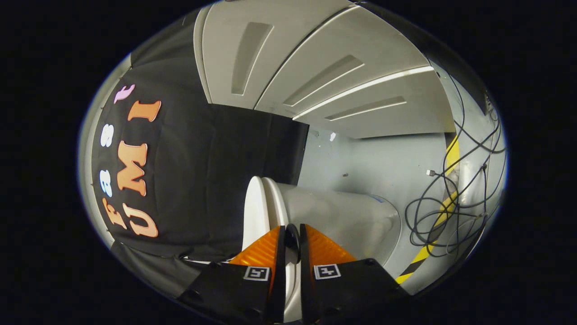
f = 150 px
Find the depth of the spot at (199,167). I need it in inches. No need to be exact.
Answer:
29 inches
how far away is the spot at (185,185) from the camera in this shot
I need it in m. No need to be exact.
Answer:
0.72 metres
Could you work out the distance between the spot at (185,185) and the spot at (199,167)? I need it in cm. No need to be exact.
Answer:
17 centimetres
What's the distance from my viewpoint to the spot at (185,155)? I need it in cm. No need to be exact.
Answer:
68 centimetres
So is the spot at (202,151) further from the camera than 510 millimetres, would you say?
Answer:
yes
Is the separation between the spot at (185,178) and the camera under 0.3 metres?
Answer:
no
